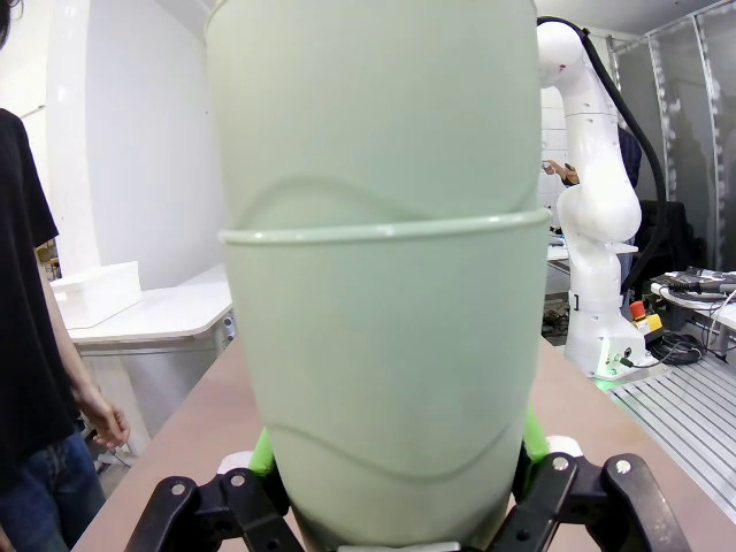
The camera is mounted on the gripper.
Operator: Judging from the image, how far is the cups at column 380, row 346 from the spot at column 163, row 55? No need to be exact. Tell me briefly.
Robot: Just about 3.10 meters.
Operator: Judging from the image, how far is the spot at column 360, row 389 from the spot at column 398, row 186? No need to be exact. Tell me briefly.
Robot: Just about 0.04 meters.
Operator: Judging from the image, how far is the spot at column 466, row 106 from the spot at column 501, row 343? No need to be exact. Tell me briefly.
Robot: Just about 0.04 meters.
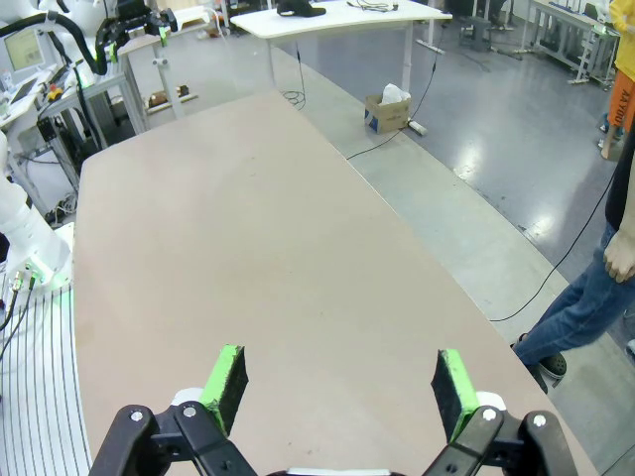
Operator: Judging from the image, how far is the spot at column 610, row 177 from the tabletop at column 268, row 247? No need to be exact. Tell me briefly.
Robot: Just about 2.89 meters.
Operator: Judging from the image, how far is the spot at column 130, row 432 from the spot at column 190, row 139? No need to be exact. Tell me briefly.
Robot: Just about 0.88 meters.
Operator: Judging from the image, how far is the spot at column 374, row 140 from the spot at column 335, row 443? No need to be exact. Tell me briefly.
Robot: Just about 2.27 meters.
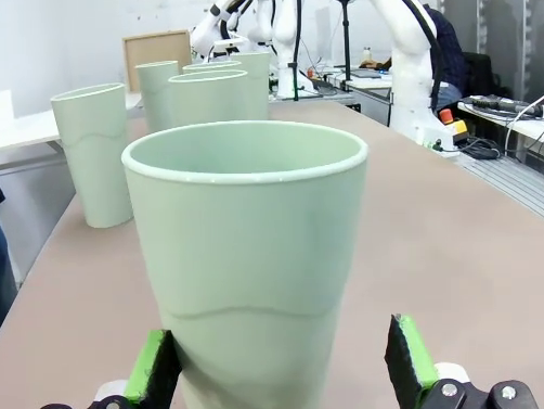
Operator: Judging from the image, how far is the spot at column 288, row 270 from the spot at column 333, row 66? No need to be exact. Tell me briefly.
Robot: Just about 3.18 meters.
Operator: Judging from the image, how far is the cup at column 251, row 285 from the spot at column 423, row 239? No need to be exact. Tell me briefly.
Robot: Just about 0.33 meters.
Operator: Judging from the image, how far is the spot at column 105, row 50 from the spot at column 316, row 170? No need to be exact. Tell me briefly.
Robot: Just about 3.81 meters.
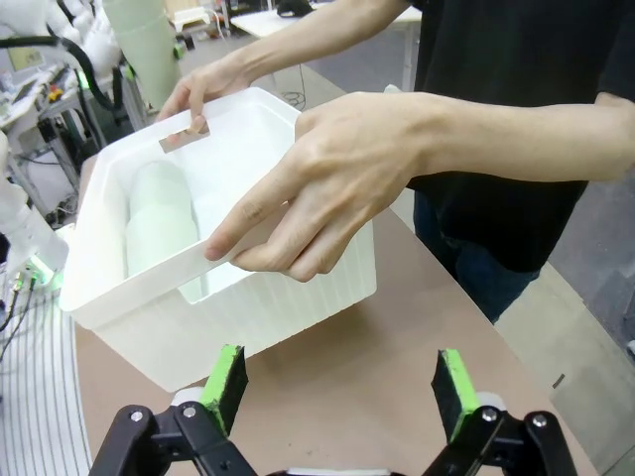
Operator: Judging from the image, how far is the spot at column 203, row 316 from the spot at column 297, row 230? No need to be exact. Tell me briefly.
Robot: Just about 0.12 meters.
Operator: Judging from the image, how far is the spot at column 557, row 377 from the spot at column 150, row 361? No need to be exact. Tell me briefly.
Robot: Just about 1.61 meters.
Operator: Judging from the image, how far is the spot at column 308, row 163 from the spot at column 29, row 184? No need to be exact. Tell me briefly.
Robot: Just about 2.72 meters.
